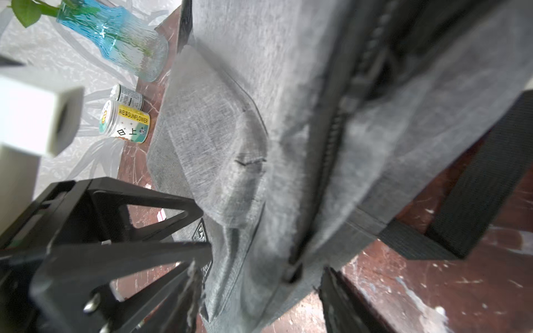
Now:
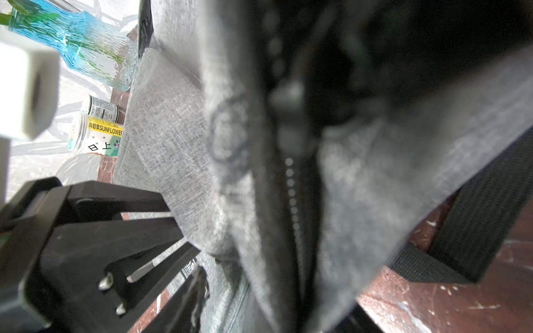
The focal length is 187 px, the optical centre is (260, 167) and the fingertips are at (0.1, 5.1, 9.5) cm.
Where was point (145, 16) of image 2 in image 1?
[185, 16]
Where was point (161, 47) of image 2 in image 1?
[198, 44]
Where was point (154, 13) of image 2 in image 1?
[194, 14]
